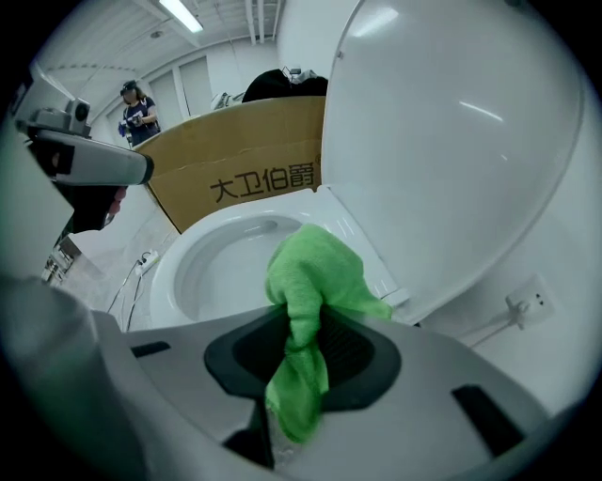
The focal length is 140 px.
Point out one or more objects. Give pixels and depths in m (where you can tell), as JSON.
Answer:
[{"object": "seat", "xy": [175, 272], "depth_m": 0.228}, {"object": "person", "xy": [138, 111]}, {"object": "green cloth", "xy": [310, 282], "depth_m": 0.103}]

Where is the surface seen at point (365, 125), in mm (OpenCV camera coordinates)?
(87, -157, 160)

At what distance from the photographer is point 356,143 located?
0.191 meters

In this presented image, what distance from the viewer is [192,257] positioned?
28.1cm

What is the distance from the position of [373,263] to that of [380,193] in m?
0.097

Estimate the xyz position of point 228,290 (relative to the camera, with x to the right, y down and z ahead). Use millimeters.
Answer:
(-187, 133, 317)

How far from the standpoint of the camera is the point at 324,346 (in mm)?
93

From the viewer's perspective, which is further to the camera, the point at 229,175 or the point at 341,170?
the point at 229,175

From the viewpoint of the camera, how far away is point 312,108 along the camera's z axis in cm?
30.2

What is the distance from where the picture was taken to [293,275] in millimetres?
101

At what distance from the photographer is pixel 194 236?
0.961ft

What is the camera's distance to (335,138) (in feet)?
0.820

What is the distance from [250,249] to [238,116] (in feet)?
1.183

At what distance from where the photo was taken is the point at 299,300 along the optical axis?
97 millimetres

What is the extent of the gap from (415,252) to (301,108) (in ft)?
1.355

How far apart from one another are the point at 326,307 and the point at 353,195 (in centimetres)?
20.2

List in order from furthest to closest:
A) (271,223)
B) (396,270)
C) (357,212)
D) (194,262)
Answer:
(271,223) > (194,262) > (357,212) > (396,270)

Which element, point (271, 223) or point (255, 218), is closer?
point (255, 218)
